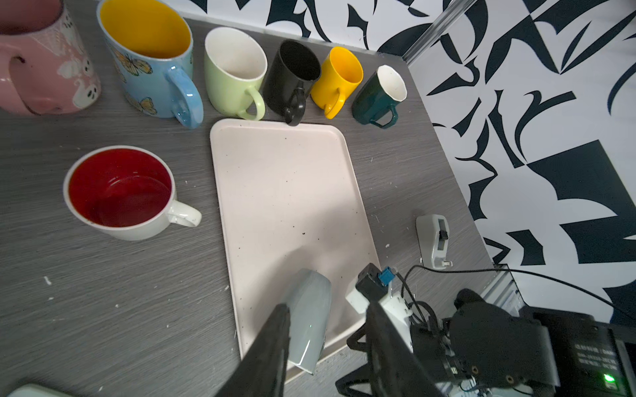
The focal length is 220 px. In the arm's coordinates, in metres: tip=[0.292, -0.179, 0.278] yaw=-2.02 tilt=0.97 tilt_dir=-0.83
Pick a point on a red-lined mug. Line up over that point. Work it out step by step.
Red-lined mug: pixel (120, 192)
Spot straight below the gripper: (232, 299)
Gap right in the image ~ -0.149 m
Gap up in the image ~ 0.117 m
Image right, in the arm's axes = (cos(yaw), sin(yaw)) = (cos(-2.02), sin(-2.02)) = (-0.434, -0.901)
Image up, in the arm's axes = (-sin(yaw), cos(yaw)) = (0.901, -0.434)
Move = gap right * image right + gap up * image up = -0.149 * (-0.434, -0.901) + 0.117 * (0.901, -0.434) = (0.170, 0.083) m
New position = tip + move = (0.292, -0.179) + (0.170, 0.083) = (0.462, -0.096) m
Length of the move = sqrt(0.170**2 + 0.083**2) = 0.189 m
Lined up already (within 0.02 m)? 0.189 >= 0.02, so no
